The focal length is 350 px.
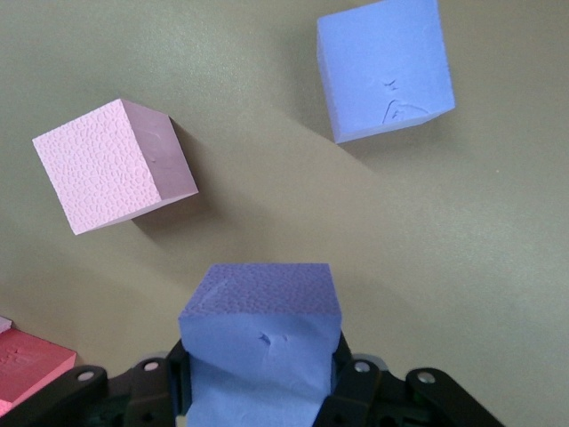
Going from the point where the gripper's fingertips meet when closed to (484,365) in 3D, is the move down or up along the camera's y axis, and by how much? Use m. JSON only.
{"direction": "down", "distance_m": 0.047}

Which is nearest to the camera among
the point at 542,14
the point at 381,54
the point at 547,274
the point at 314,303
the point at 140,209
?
the point at 314,303

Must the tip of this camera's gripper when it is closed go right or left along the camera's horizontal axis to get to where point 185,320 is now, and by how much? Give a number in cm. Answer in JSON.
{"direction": "left", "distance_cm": 2.7}

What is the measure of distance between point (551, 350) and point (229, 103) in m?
0.292

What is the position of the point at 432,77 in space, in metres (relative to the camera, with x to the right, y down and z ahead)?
(0.074, -0.071, 0.174)

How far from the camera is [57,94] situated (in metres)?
0.256

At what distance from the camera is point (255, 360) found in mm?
128

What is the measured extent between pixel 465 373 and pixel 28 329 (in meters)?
0.351

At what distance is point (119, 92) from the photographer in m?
0.251

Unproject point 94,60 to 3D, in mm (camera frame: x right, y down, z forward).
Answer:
(-141, -115, 250)

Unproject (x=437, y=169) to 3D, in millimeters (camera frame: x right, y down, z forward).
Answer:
(104, -33, 238)

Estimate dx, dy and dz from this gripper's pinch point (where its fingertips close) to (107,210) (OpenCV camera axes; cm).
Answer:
(-9.4, -6.6, 3.3)

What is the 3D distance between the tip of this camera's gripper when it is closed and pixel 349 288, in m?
0.107

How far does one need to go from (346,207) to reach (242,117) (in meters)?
0.098

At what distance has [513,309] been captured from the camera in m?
0.246

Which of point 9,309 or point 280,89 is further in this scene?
point 9,309

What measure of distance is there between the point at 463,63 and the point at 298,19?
4.52 inches

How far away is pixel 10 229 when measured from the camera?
0.900 ft

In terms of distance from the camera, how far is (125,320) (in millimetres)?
275

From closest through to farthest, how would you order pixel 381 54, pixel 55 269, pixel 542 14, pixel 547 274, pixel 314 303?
pixel 314 303 → pixel 381 54 → pixel 542 14 → pixel 547 274 → pixel 55 269

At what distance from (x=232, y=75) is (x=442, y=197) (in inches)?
6.71

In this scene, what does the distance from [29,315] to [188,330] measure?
0.782 feet

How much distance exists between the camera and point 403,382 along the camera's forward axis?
0.115 meters

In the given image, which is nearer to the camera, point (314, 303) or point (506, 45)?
point (314, 303)

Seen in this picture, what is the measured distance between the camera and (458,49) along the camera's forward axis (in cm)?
22.6

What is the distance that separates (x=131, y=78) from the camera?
0.817 feet
